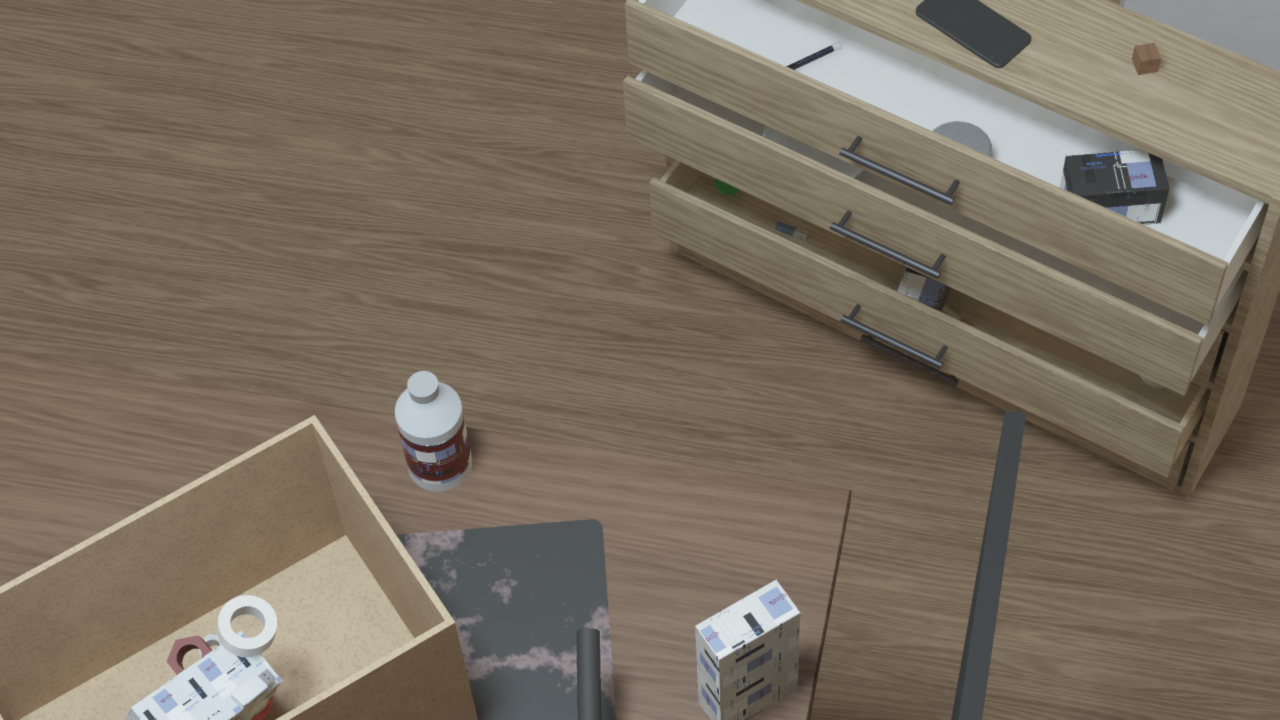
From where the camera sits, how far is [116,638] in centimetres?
224.9

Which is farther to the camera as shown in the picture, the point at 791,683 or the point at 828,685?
the point at 828,685

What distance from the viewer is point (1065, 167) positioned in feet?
9.532

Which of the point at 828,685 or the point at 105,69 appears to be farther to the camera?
the point at 105,69

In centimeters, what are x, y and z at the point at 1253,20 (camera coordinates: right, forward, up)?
(87.0, 329.8, 48.1)

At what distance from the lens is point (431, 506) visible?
7.776 feet

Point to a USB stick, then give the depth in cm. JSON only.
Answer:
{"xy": [252, 689], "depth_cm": 209.8}

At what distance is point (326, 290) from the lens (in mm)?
3622

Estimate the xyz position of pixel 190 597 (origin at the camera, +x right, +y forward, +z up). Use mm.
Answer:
(-439, 2271, -232)

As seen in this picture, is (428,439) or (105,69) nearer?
(428,439)

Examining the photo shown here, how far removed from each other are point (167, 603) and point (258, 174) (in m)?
1.598

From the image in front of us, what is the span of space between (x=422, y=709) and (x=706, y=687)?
0.871ft

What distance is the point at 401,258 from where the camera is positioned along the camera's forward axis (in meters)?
3.650

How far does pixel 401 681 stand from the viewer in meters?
2.075

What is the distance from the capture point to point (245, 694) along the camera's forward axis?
2.094 metres

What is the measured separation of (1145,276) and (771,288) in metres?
0.818

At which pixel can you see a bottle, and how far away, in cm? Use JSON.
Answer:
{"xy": [433, 433], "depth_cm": 228.9}

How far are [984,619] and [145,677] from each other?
81.9 centimetres

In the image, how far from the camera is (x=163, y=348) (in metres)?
3.575
